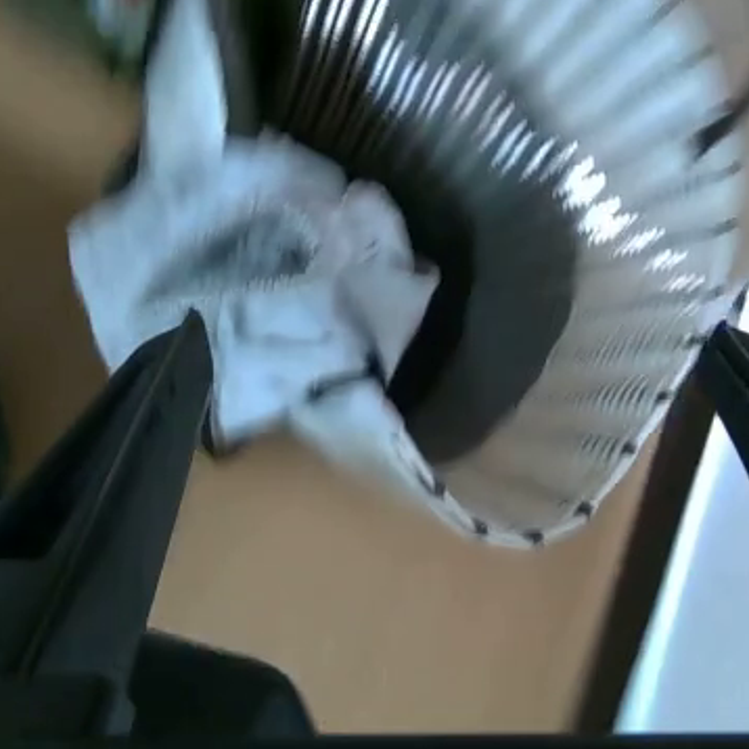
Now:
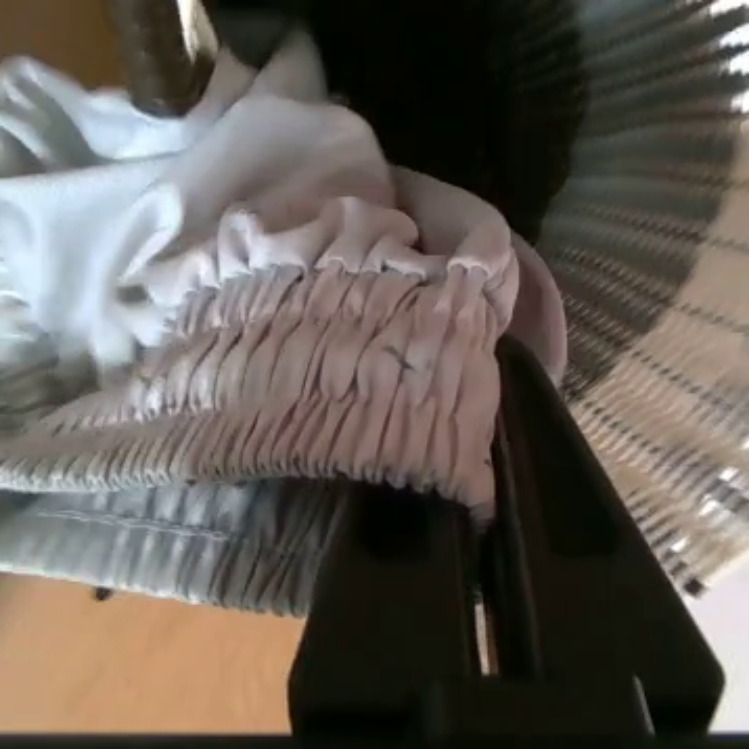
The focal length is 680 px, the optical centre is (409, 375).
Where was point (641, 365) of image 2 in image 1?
[563, 359]
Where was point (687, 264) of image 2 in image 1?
[572, 288]
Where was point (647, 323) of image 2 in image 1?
[559, 334]
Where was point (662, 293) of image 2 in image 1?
[562, 312]
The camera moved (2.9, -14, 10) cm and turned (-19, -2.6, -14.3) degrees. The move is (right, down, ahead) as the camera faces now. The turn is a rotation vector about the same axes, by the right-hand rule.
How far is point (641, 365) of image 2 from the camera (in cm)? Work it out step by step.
Same point in image 1: (563, 359)
Lens distortion: small
Corrected for the turn = (563, 359) rotated by (19, 2.6, 14.3) degrees = (634, 171)
Disparity in y = 171 - 365 = -194 px
Pixels from centre = 171 - 375 = -204 px
Depth = (focal length · move down - pixels from centre · move ahead) / disparity = (680 · (-14) - (-204) · 10) / (-194) = (-9520 - (-2040)) / (-194) = -7480 / (-194) = 38.6 cm
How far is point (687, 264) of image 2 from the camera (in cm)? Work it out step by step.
Same point in image 1: (572, 288)
Lens distortion: small
Corrected for the turn = (572, 288) rotated by (19, 2.6, 14.3) degrees = (671, 93)
Disparity in y = 93 - 264 = -171 px
Pixels from centre = 93 - 375 = -282 px
Depth = (focal length · move down - pixels from centre · move ahead) / disparity = (680 · (-14) - (-282) · 10) / (-171) = (-9520 - (-2820)) / (-171) = -6700 / (-171) = 39.2 cm
